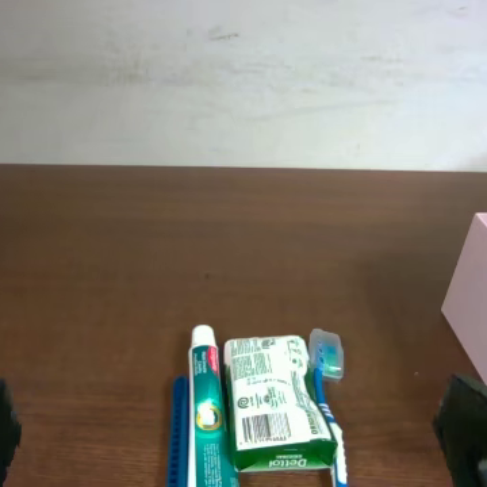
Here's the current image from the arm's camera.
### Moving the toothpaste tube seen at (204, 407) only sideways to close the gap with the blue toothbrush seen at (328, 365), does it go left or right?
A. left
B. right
B

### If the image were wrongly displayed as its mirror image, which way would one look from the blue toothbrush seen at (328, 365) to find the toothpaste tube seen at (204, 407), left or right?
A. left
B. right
B

